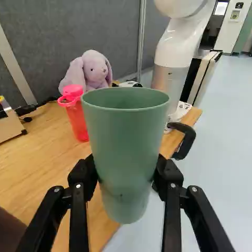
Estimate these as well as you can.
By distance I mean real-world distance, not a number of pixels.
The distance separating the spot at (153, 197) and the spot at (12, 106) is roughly 95.0 cm.
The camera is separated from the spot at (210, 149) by 125.5 cm.
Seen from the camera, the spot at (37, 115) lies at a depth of 51.7 cm.
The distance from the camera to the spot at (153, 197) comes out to 85.1 cm.
